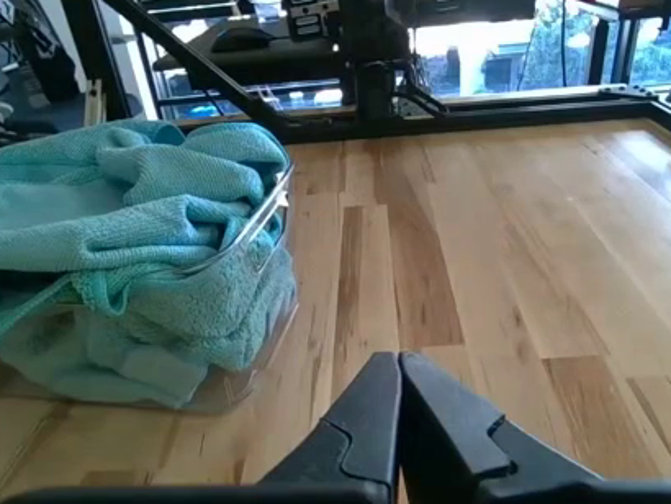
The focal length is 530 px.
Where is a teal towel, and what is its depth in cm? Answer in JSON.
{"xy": [41, 247], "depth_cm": 24.3}
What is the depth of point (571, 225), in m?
0.480
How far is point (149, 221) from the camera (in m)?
0.263
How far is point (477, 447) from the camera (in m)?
0.067
